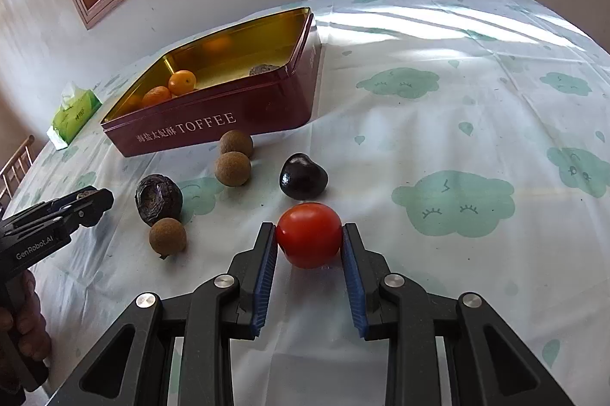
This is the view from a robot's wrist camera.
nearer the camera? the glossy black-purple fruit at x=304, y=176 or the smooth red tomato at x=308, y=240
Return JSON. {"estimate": "smooth red tomato"}
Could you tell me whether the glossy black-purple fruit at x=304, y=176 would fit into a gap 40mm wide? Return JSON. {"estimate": true}
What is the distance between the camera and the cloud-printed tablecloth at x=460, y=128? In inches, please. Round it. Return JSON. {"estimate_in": 6}
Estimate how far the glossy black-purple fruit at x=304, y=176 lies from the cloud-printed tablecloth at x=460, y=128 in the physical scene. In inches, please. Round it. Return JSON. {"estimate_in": 4}
